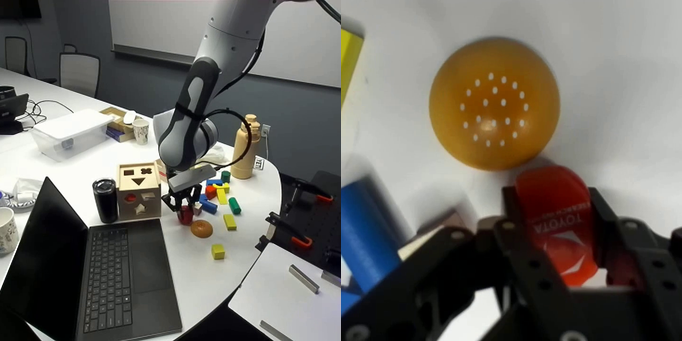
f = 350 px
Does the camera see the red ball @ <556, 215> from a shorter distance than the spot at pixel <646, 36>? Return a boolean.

True

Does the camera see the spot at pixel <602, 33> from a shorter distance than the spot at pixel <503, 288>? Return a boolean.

False

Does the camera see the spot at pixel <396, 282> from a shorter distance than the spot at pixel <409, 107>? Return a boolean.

True

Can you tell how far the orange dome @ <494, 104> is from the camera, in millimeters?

169

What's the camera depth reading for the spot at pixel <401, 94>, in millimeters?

191

